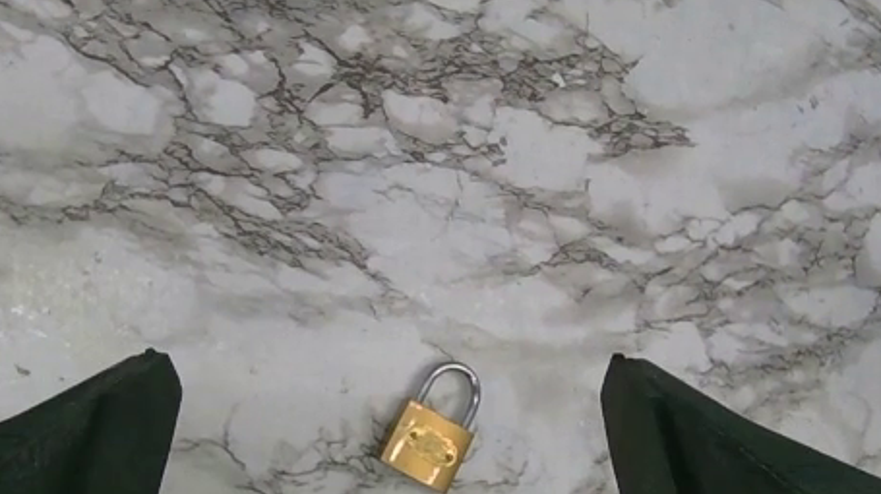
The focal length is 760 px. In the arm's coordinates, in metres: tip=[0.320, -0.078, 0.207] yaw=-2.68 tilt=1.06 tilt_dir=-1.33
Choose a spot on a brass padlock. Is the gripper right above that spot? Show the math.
Brass padlock: pixel (426, 448)
Spot straight below the gripper: (241, 384)
Error right in the picture ~ 0.082 m
Error up in the picture ~ -0.028 m
Picture right, in the arm's axes = (cos(yaw), sin(yaw)) = (cos(-2.68), sin(-2.68)) = (-0.895, -0.445)
Picture up, in the arm's axes = (-sin(yaw), cos(yaw)) = (0.445, -0.895)
Move = error right * picture right + error up * picture up = 0.082 * (-0.895, -0.445) + (-0.028) * (0.445, -0.895) = (-0.086, -0.011) m
New position = tip + move = (0.320, -0.078) + (-0.086, -0.011) = (0.234, -0.089) m
Length of the move = sqrt((-0.086)**2 + (-0.011)**2) = 0.087 m
Lined up (within 0.02 m)? 0.087 >= 0.02, so no
